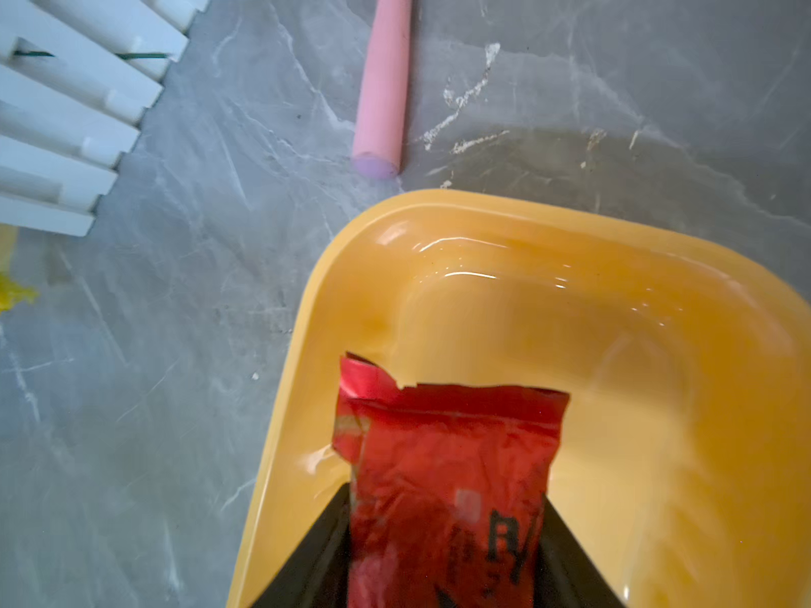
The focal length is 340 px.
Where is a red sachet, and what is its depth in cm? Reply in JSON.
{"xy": [448, 450], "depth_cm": 7.3}
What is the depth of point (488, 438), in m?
0.074
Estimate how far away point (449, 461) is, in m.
0.072
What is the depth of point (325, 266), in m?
0.128
